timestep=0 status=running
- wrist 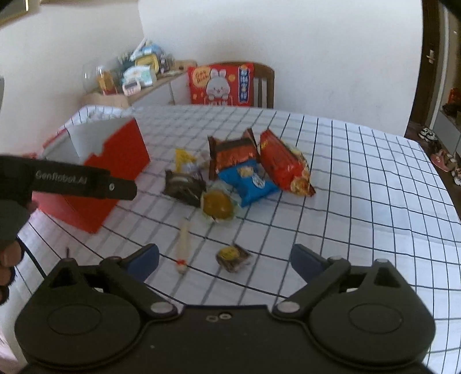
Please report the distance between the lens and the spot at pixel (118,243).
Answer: 28.7cm.
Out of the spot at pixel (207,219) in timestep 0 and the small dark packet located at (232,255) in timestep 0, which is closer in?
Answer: The small dark packet located at (232,255) in timestep 0.
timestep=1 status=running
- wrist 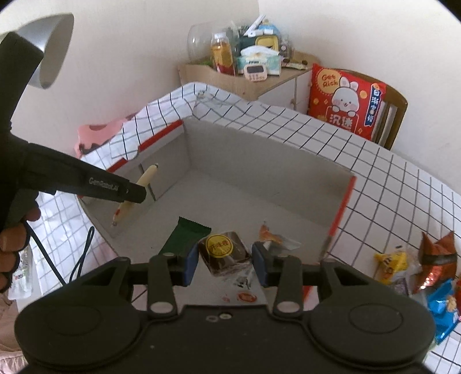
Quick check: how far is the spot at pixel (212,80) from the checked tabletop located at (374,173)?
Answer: 53.8cm.
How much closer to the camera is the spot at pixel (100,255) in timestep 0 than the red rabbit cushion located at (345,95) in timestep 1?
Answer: 46.4cm.
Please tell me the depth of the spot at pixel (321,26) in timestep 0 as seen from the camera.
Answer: 70.6cm.
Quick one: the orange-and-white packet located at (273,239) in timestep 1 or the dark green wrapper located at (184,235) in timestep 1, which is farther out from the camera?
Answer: The dark green wrapper.
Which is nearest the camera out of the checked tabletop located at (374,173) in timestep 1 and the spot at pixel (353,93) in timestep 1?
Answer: The checked tabletop located at (374,173) in timestep 1.
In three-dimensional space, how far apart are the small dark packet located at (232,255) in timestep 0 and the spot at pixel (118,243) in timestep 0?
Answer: 17.8cm.
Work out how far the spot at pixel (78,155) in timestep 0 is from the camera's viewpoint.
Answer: 49.1cm.
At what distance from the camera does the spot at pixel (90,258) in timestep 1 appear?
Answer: 27.6cm.
